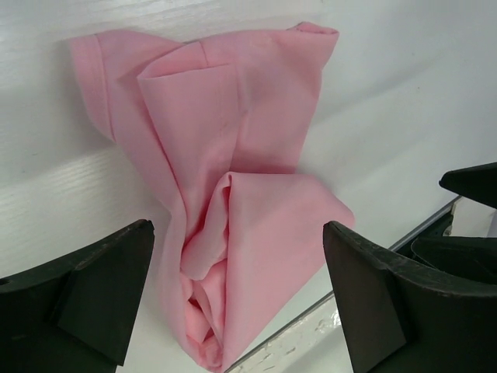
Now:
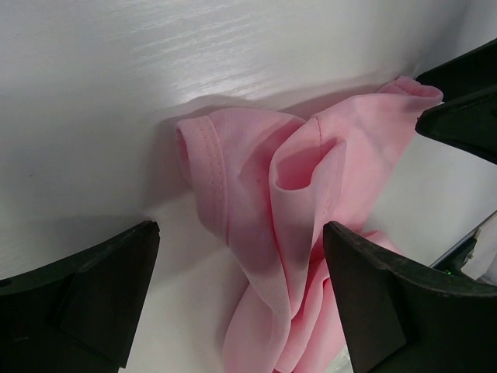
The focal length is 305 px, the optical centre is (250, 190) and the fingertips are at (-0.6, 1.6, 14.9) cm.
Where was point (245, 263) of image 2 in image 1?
[132, 157]
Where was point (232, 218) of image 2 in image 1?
[114, 114]
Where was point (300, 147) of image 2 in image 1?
[183, 65]
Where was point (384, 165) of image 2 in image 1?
[295, 102]
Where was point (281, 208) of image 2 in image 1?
[151, 98]
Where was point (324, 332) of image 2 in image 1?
[236, 246]
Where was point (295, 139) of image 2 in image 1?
[177, 57]
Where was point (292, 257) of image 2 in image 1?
[176, 155]
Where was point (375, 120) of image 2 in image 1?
[272, 55]
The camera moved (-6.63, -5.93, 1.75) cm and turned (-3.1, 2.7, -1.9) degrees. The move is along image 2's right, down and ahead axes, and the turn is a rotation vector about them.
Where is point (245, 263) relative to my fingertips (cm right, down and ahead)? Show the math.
Same point in image 1: (132, 157)
Lens distortion: small
Corrected for the turn = (132, 157) rotated by (3.1, -2.7, 1.9) degrees = (116, 135)
Parallax in x = 116 - 245 = -129 px
Pixels from centre = 116 - 250 = -134 px
Depth = (focal length · move right - pixels from centre · move ahead) / parallax = (305 · (-6.63) - (-134) · 1.75) / (-129) = (-2022.15 - (-234.5)) / (-129) = -1787.65 / (-129) = 13.9 cm
Right of the camera = (x - centre x) · depth / focal length = (245 - 250) · 13.9 / 305 = -0.2 cm
Down from the camera = (y - centre y) · depth / focal length = (263 - 190) · 13.9 / 305 = 3.3 cm
Offset = (right, down, depth) - fingertips = (-0.2, 3.3, 13.9) - (-0.6, 1.6, 14.9) = (0.4, 1.7, -1.0) cm
Between the fingers? yes
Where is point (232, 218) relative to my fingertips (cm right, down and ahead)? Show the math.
Same point in image 1: (114, 114)
Lens distortion: small
Corrected for the turn = (114, 114) rotated by (3.1, -2.7, 1.9) degrees = (97, 89)
Parallax in x = 97 - 232 = -135 px
Pixels from centre = 97 - 250 = -153 px
Depth = (focal length · move right - pixels from centre · move ahead) / parallax = (305 · (-6.63) - (-153) · 1.75) / (-135) = (-2022.15 - (-267.75)) / (-135) = -1754.4 / (-135) = 13.0 cm
Right of the camera = (x - centre x) · depth / focal length = (232 - 250) · 13.0 / 305 = -0.8 cm
Down from the camera = (y - centre y) · depth / focal length = (218 - 190) · 13.0 / 305 = 1.2 cm
Offset = (right, down, depth) - fingertips = (-0.8, 1.2, 13.0) - (-0.6, 1.6, 14.9) = (-0.2, -0.4, -1.9) cm
Between the fingers? maybe
